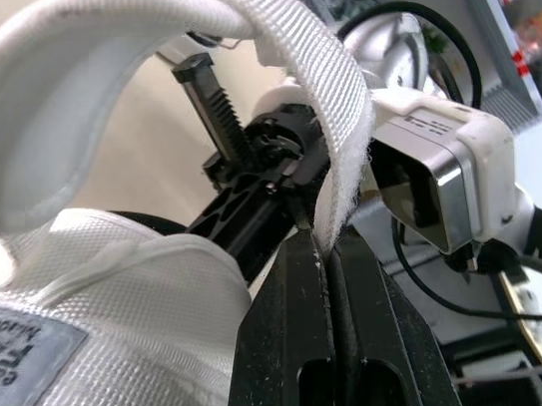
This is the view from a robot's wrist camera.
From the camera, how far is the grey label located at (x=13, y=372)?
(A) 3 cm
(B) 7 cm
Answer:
B
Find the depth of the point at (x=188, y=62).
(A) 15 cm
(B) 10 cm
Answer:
A
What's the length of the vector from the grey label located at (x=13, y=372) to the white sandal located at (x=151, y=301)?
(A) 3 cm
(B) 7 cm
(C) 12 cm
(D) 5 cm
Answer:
A
